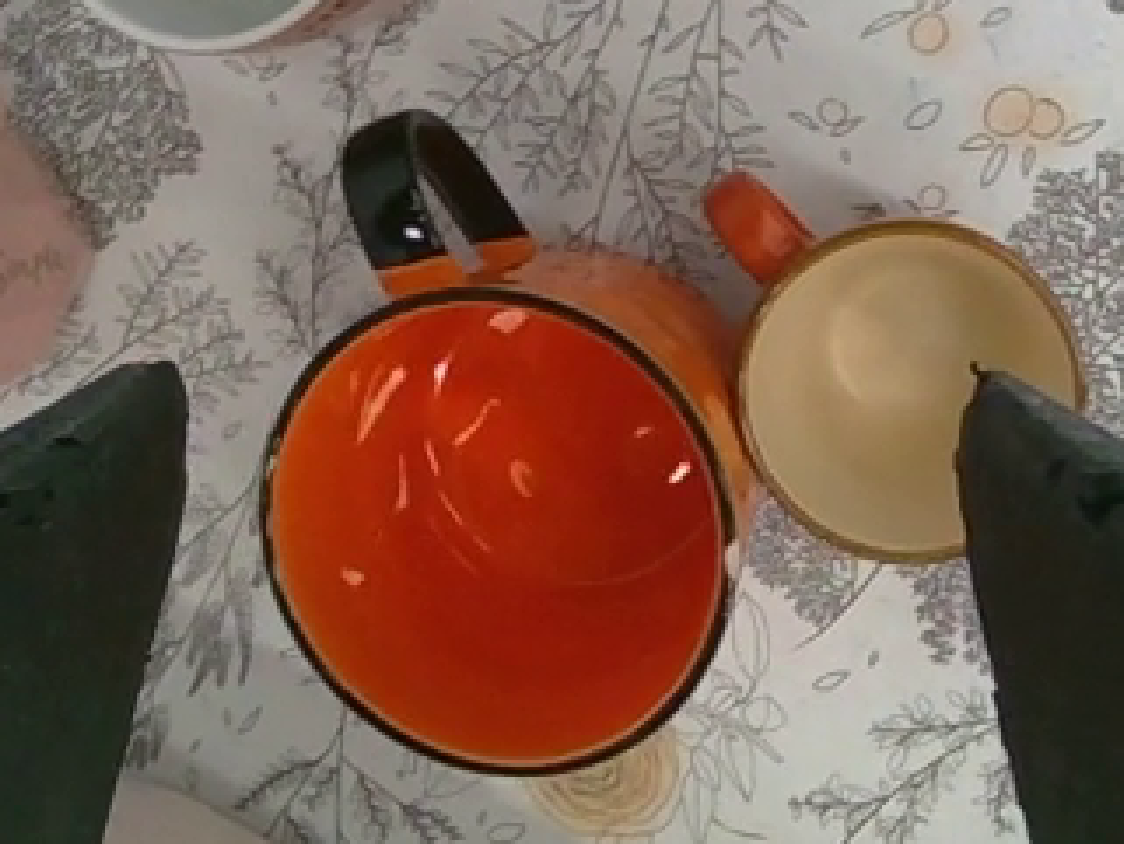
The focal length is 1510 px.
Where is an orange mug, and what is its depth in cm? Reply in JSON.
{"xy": [505, 502], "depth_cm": 33.9}
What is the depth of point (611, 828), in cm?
36.0
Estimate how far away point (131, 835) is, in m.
0.336
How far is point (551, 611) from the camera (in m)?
0.314
